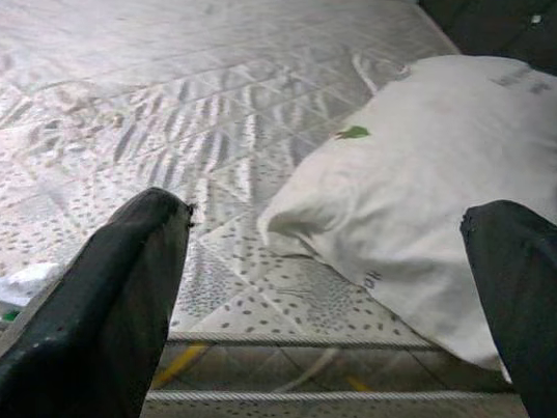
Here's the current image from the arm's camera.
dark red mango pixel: not found
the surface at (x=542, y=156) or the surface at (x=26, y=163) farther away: the surface at (x=26, y=163)
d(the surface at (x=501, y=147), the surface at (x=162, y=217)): 506 millimeters
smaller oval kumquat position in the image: not found
